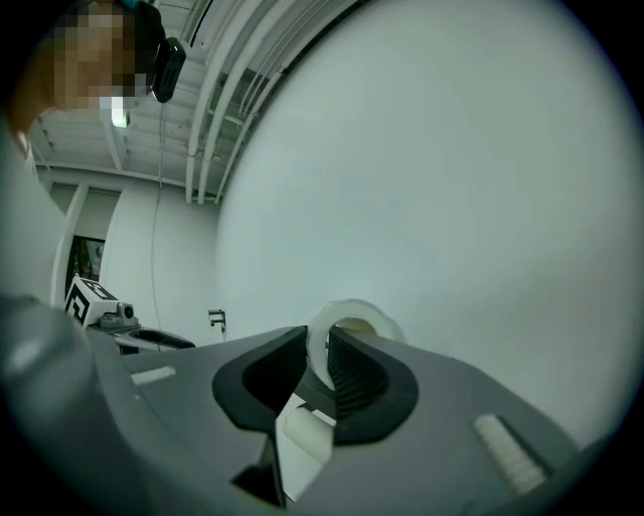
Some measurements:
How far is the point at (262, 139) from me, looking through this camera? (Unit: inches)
27.6 inches

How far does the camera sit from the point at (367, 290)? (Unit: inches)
6.7 inches

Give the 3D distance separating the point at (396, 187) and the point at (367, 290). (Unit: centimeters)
12.4 centimeters

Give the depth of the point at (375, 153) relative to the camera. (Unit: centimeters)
17.9 centimeters

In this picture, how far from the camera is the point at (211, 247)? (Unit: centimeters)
179.3 centimeters

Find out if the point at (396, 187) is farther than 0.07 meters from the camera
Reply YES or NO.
YES

